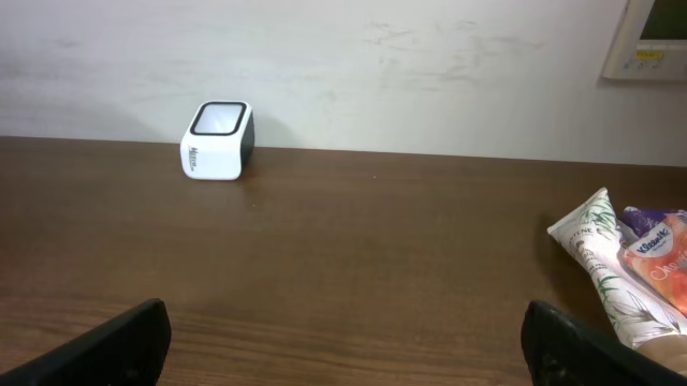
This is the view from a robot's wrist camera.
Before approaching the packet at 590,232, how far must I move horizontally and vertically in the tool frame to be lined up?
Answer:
24.1 centimeters to the right; 10.3 centimeters down
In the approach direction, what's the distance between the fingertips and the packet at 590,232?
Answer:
about 21.8 centimeters
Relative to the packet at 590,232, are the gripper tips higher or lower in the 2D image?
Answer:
lower
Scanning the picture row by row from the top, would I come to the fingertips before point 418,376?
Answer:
yes
